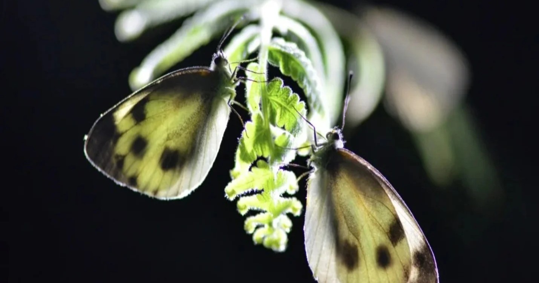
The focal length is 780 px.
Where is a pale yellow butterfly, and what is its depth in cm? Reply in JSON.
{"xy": [166, 130], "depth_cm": 13.7}
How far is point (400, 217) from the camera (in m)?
0.132
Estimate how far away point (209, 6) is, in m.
0.150
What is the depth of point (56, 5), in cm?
19.9
